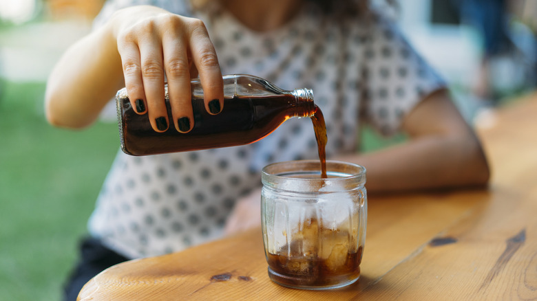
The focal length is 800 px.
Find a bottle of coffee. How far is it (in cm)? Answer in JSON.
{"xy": [221, 128], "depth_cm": 65.5}
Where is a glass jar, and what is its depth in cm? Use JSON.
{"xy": [313, 223], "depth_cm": 64.8}
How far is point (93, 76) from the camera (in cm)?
78.3
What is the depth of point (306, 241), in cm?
64.7
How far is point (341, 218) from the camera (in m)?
0.656
